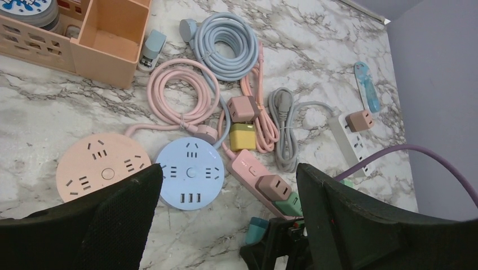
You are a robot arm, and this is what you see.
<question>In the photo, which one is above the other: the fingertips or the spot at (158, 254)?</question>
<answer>The fingertips.</answer>
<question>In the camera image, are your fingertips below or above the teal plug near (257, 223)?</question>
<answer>Above.</answer>
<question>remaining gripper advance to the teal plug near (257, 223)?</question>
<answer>About 0.069m.</answer>
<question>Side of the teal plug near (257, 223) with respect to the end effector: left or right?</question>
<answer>Right.</answer>
